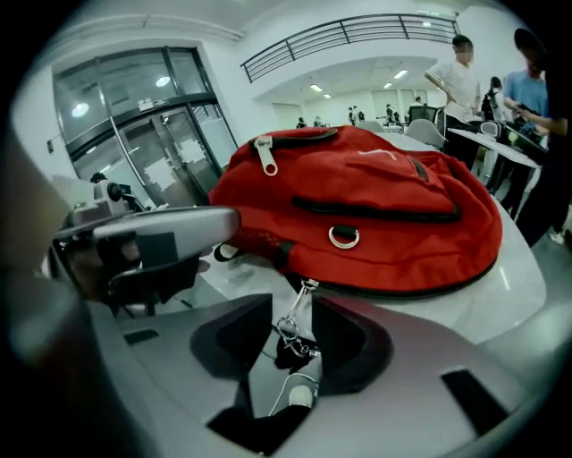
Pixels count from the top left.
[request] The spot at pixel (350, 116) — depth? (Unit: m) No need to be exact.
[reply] 3.6 metres
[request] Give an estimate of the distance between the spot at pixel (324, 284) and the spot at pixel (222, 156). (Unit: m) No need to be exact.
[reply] 3.8 metres
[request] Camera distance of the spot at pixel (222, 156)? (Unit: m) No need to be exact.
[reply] 2.9 metres
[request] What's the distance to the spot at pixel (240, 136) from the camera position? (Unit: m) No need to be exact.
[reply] 3.0 metres
